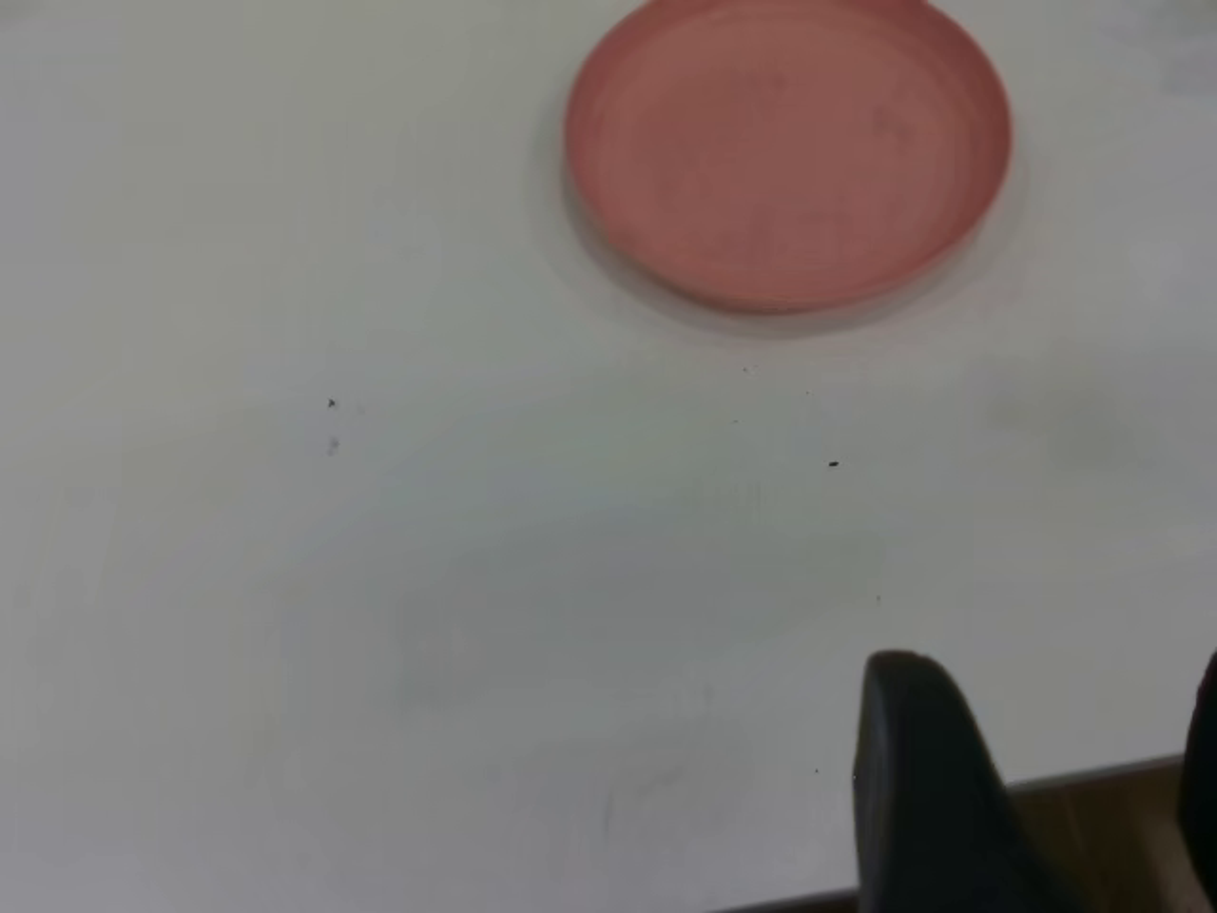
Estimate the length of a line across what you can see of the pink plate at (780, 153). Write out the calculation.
Real size ≈ 19.9 cm
Opposite edges: (567, 155), (1008, 155)
Size in the image = 1008 - 567 = 441 px
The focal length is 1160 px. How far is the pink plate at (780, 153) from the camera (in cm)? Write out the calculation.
Depth = focal length × real size / size in the image = 1160 × 19.9 / 441 = 52.3 cm
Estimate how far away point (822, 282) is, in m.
0.514
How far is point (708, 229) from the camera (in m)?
0.531
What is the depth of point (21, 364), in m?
0.517
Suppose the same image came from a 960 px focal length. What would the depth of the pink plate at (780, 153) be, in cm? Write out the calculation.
Depth = focal length × real size / size in the image = 960 × 19.9 / 441 = 43.3 cm
